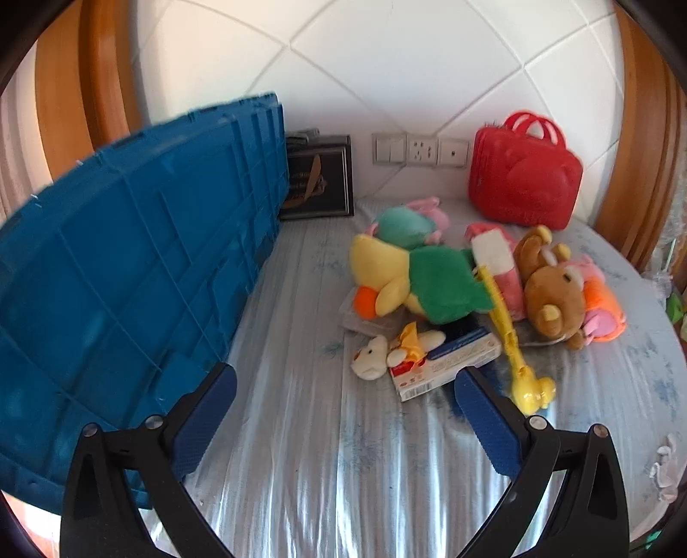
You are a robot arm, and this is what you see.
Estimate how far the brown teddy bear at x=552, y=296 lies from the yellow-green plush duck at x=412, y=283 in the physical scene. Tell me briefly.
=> Around 196 millimetres.
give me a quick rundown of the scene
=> A table with a shiny, wrinkled cover holds a pile of plush toys, a small carton and a yellow long-handled toy. A large blue plastic crate stands on the left, with a black box and a red bag near the white wall at the back. Two dark gripper fingers with blue pads reach in from the bottom.
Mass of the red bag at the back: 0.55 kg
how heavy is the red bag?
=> 0.55 kg
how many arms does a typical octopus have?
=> Eight
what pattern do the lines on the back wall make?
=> Large diamonds
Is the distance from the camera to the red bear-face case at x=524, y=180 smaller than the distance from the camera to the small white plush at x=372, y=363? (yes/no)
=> no
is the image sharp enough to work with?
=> Yes, it's reasonably sharp and evenly lit, with some glare on the tabletop.
